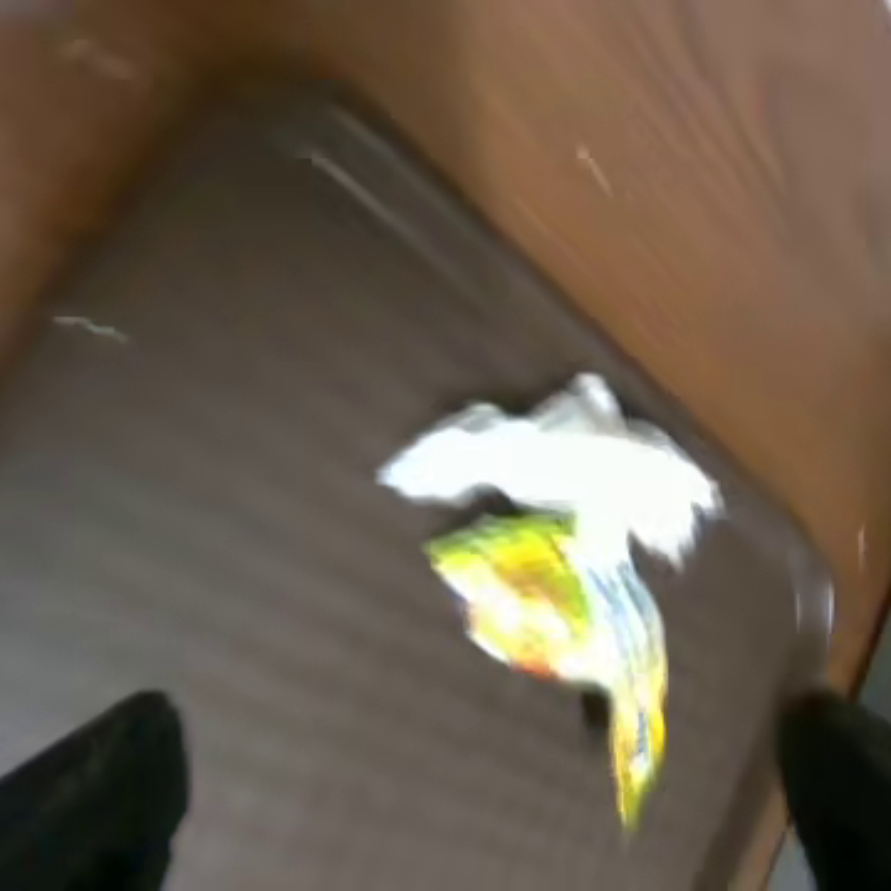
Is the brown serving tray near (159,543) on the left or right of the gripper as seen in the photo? I'm going with left.
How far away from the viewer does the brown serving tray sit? Roughly 9.4 inches from the viewpoint.
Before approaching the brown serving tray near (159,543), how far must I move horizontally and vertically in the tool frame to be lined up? Move the gripper 3.7 inches to the left and 2.3 inches down.
